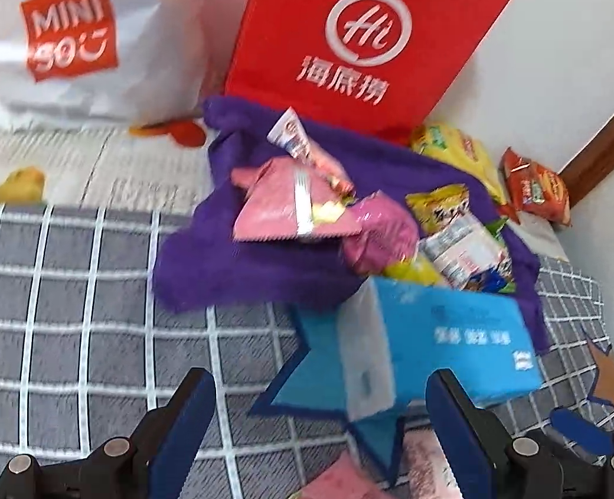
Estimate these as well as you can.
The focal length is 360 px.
### What is the distance between the camera and the spot at <543, 179>?
(A) 23.0 cm
(B) 56.7 cm
(C) 36.2 cm
B

### Distance of the spot at <260, 330> from the lens?
(A) 24.0 cm
(B) 179.7 cm
(C) 47.0 cm
(D) 91.9 cm
A

### What's the camera's distance to the spot at <256, 433>?
(A) 19.9 cm
(B) 9.3 cm
(C) 91.0 cm
(D) 42.5 cm
A

### From this vantage point, how far off is the spot at <298, 266>?
(A) 24.2 cm
(B) 44.5 cm
A

### Could you estimate how far the spot at <565, 392> is from the camera?
(A) 16.1 cm
(B) 31.5 cm
B

### Please tell me the depth of the spot at <459, 64> as seen from the camera.
(A) 33.3 cm
(B) 5.7 cm
(C) 10.3 cm
(D) 18.5 cm
A

